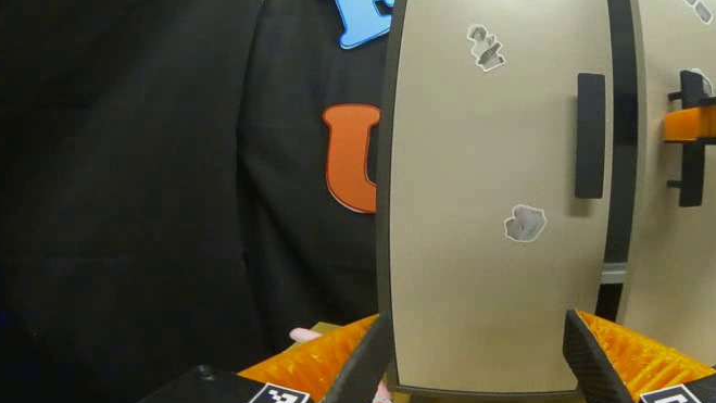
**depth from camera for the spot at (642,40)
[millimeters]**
~234 millimeters

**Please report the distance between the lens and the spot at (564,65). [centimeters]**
~28.0 centimeters

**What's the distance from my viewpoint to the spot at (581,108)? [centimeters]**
~25.6 centimeters

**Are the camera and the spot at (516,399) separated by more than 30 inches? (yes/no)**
no

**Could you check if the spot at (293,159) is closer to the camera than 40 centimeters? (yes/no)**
no

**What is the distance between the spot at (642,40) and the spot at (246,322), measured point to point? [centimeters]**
~103.9 centimeters

